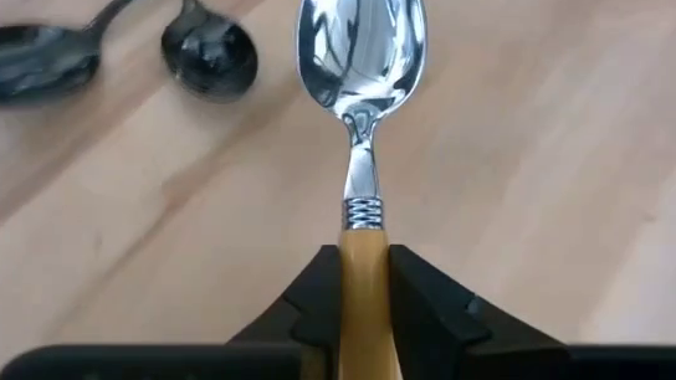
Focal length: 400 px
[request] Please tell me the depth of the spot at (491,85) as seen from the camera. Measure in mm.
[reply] The spot at (491,85) sits about 228 millimetres away.
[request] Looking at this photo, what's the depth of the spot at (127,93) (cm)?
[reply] I'd estimate 17.9 centimetres.
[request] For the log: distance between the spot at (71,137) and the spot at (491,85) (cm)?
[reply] The distance is about 21.2 centimetres.
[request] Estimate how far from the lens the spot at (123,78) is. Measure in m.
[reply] That's 0.181 metres.
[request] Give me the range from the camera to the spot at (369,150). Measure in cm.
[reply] 11.3 centimetres, roughly.
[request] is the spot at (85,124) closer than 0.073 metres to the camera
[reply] No
